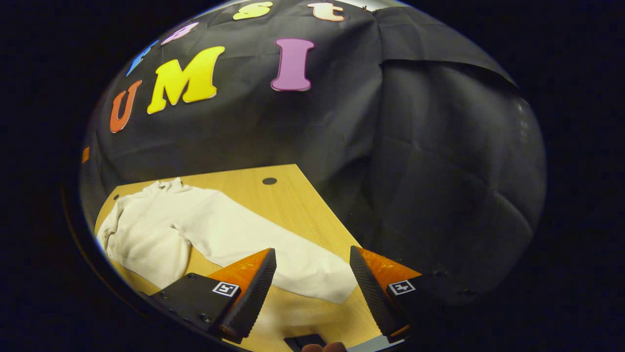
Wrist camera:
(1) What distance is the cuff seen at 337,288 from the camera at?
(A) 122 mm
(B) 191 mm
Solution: (B) 191 mm
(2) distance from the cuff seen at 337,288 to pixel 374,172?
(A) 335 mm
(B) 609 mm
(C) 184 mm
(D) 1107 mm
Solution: (B) 609 mm
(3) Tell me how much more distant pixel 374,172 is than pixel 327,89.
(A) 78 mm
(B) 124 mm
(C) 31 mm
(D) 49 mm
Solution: (B) 124 mm
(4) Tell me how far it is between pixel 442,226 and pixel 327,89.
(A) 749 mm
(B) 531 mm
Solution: (A) 749 mm
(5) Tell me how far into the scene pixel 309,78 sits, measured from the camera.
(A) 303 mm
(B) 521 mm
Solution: (B) 521 mm
